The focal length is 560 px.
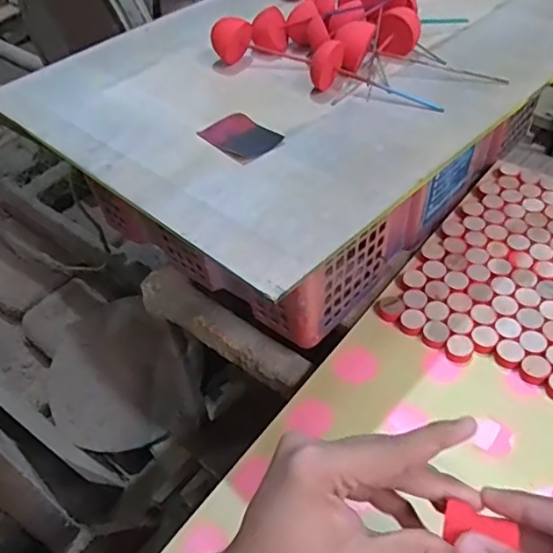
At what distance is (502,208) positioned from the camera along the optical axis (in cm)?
57.3

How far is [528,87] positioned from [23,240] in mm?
1354

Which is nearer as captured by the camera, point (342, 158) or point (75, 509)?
point (342, 158)

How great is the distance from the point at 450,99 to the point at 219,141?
0.181 meters

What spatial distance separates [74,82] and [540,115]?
103.9 centimetres

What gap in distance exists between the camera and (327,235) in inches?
13.23

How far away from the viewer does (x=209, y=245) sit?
1.116 ft

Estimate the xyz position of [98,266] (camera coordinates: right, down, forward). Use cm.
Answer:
(-40.8, -2.3, 128.3)

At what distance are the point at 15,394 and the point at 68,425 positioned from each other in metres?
0.120

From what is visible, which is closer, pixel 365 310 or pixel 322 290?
pixel 322 290

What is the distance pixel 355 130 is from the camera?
0.414 m

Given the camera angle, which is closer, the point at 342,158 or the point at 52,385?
the point at 342,158

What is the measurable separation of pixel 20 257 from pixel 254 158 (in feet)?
4.141

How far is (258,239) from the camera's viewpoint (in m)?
0.339

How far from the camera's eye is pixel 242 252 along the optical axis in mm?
332

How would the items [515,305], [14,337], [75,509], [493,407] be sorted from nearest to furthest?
1. [493,407]
2. [515,305]
3. [75,509]
4. [14,337]

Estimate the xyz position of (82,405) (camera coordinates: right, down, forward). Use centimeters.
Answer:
(-38.0, 25.2, 109.5)

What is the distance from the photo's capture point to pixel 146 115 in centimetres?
46.7

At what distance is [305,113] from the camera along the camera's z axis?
0.436m

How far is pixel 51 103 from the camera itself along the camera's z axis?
49.7 cm

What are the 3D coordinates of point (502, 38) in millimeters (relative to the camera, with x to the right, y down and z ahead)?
(205, -216, 507)

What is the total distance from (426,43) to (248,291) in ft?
0.900

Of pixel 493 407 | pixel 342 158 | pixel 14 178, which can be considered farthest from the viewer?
pixel 14 178
